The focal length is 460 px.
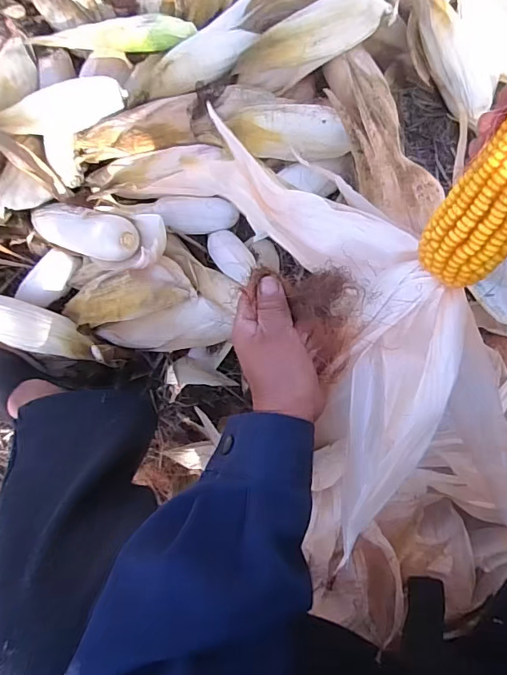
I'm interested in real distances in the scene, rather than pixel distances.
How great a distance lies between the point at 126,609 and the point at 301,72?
1.968 feet

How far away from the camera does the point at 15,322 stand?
2.041ft

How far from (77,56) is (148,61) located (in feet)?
0.51

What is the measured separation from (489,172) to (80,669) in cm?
35.2

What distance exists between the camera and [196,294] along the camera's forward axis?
1.911 ft

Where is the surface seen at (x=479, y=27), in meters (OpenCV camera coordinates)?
(0.305, -0.419, 0.583)

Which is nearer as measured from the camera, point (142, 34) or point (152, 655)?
point (152, 655)

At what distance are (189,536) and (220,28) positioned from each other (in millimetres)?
588

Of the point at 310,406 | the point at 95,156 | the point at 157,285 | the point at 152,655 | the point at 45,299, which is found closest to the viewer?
the point at 152,655

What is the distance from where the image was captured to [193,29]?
1.933 feet

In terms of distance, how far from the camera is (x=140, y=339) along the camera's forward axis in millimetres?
624

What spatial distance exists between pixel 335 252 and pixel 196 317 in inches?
11.49

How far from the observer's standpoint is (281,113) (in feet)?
1.79

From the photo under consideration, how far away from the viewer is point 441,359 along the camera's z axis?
0.28 m

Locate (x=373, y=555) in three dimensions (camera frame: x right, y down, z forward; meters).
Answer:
(0.140, 0.249, 0.530)

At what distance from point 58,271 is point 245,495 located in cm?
50.3

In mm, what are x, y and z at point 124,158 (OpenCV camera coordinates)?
(-166, -236, 619)

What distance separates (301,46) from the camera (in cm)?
56.3

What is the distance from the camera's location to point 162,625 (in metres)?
0.28

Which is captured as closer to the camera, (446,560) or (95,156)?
(446,560)

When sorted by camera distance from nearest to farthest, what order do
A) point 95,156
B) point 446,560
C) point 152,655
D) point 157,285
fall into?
point 152,655 < point 446,560 < point 157,285 < point 95,156

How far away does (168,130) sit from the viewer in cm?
58.4

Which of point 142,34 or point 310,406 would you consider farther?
point 142,34
